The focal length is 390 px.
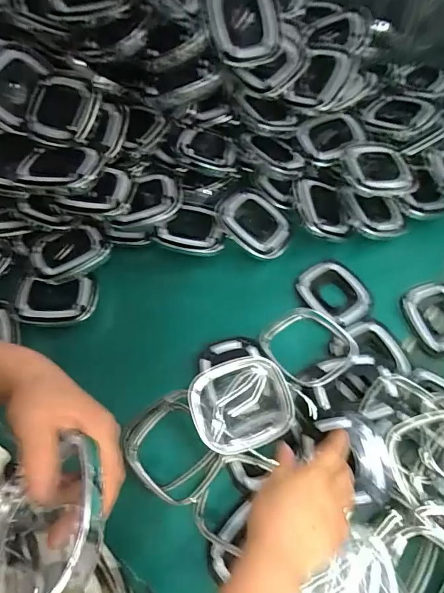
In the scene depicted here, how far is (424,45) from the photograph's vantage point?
787 millimetres

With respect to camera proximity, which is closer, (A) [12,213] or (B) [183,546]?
(B) [183,546]

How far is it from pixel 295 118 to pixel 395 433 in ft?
1.55

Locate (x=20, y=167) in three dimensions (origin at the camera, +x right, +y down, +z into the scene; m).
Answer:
(-0.275, -0.176, 0.550)

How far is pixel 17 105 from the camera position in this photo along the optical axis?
58.7 centimetres

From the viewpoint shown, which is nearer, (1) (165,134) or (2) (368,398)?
(2) (368,398)

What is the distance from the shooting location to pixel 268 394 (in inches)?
19.61

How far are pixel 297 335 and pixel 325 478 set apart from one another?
243 millimetres

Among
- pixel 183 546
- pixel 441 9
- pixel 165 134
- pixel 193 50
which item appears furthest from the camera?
pixel 441 9

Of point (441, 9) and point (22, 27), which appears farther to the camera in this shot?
point (441, 9)

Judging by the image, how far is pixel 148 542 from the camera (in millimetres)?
441

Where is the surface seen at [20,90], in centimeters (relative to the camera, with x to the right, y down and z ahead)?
(-29.5, -30.2, 59.5)

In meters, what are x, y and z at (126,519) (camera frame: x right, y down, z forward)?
(-0.112, 0.263, 0.450)

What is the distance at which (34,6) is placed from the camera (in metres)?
0.56

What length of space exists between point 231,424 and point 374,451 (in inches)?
6.81

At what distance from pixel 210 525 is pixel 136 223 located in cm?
41.6

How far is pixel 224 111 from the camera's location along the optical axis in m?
0.64

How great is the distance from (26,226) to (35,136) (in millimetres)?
130

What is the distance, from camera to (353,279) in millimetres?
586

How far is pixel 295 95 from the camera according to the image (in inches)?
23.55

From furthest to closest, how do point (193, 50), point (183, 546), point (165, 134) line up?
point (165, 134)
point (193, 50)
point (183, 546)

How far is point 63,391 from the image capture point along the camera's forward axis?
0.992 ft

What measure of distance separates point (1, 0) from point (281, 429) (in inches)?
27.76
